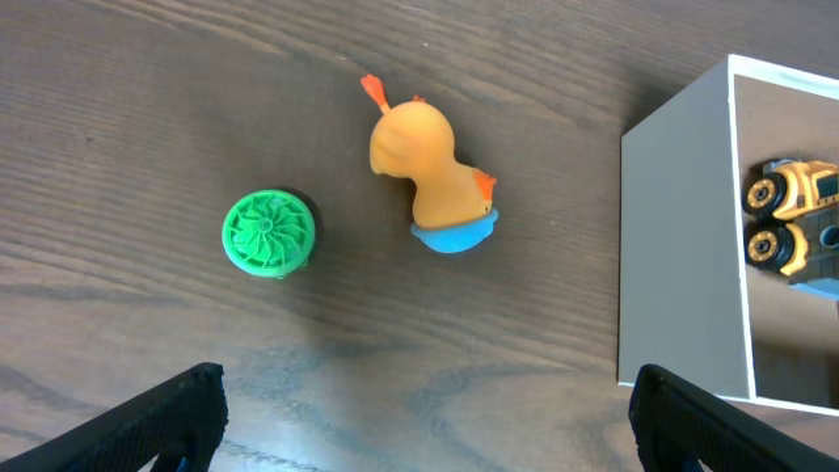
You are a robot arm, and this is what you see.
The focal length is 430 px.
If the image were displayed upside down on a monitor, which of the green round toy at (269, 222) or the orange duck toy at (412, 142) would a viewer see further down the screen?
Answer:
The orange duck toy
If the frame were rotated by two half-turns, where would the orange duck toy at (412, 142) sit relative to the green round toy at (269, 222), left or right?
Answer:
Right
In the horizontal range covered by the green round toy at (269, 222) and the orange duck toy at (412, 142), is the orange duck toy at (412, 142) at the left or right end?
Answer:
Right
